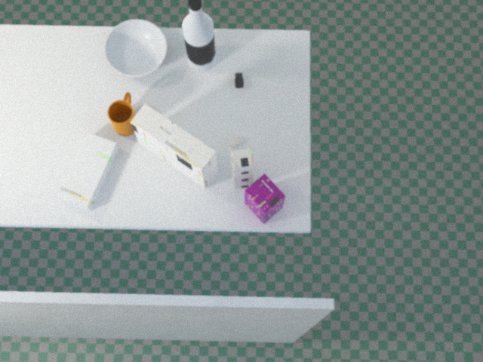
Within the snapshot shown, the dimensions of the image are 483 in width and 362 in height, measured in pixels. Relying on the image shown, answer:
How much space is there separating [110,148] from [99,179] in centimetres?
8.7

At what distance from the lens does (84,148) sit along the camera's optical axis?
6.030 feet

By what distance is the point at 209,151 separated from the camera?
1.701 meters

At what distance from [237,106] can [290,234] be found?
0.845 meters

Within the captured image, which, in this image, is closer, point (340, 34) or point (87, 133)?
point (87, 133)

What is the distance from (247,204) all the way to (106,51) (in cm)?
54.8

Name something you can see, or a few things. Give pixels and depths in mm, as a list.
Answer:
- box [175, 145]: 1705 mm
- bowl [135, 47]: 1950 mm

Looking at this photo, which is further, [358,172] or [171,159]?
[358,172]

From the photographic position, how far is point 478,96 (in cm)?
277.7

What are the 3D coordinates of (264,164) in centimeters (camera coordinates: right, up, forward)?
(5.9, 4.2, 186.4)

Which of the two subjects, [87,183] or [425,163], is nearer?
[87,183]

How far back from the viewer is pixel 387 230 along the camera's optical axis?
2637 mm

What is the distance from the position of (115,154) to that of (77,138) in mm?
111

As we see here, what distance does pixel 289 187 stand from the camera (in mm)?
1848

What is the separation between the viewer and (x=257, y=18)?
9.412 feet

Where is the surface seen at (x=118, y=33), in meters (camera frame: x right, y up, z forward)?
(-0.326, 0.392, 1.929)

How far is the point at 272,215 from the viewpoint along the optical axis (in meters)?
1.802

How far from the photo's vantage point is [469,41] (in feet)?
9.319
